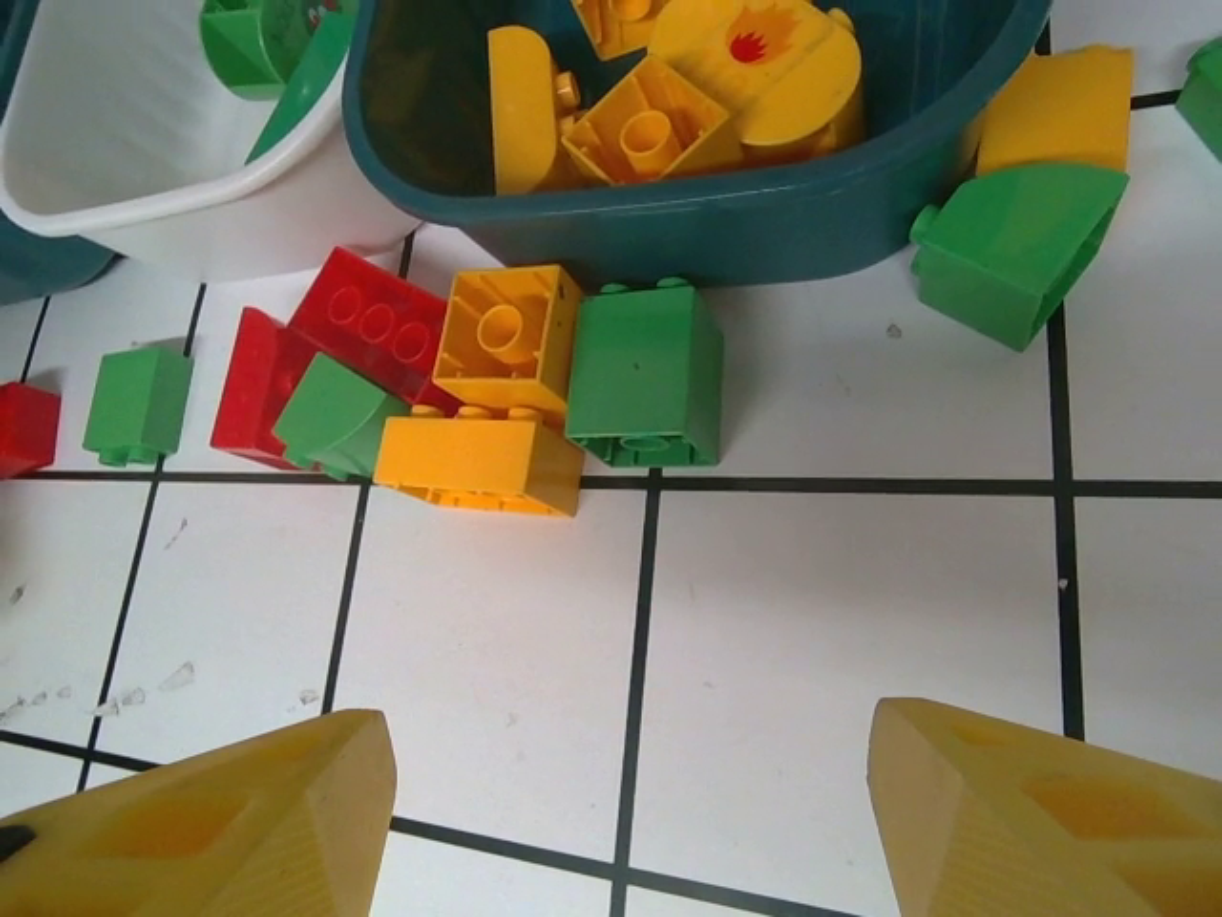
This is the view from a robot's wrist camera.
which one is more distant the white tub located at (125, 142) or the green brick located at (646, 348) The white tub.
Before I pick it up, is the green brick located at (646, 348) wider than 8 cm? No.
